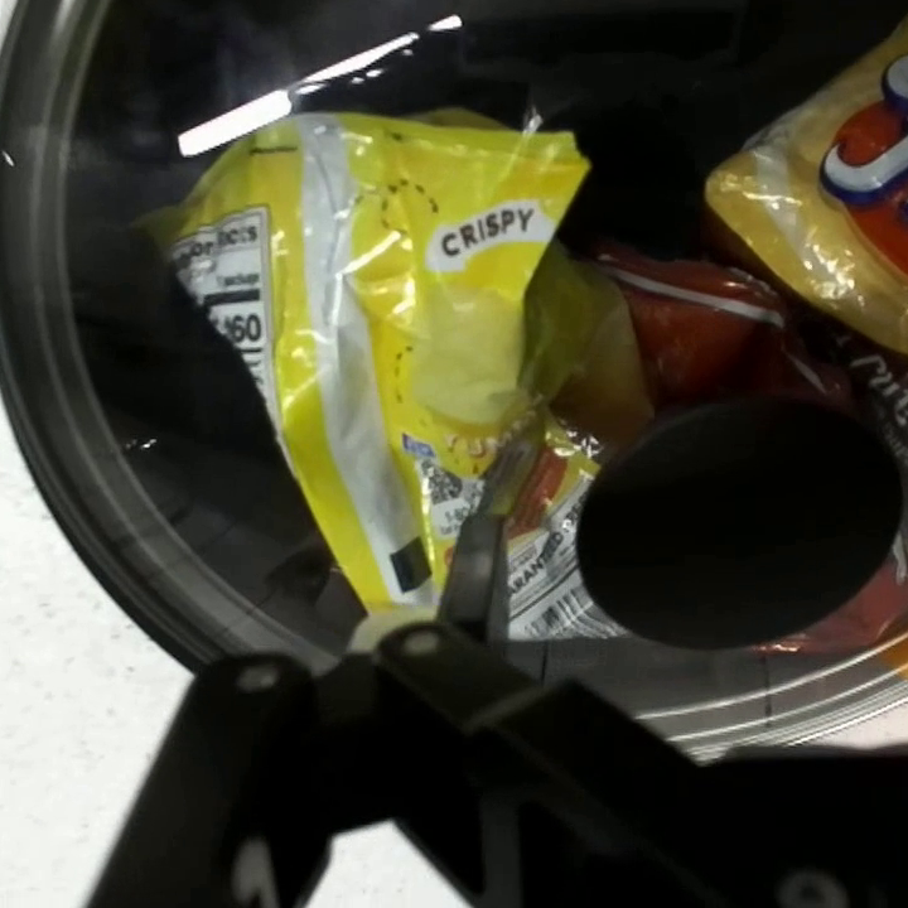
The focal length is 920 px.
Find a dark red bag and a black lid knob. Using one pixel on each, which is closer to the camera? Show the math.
Dark red bag: pixel (701, 329), depth ≈ 20.7 cm
Black lid knob: pixel (737, 523), depth ≈ 17.0 cm
Comparison: 17.0 < 20.7
Answer: black lid knob
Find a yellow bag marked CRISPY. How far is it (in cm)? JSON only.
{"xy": [474, 303], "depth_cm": 17.9}
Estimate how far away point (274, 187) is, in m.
0.187
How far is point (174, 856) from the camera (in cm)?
8.2
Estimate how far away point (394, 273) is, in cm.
18.2
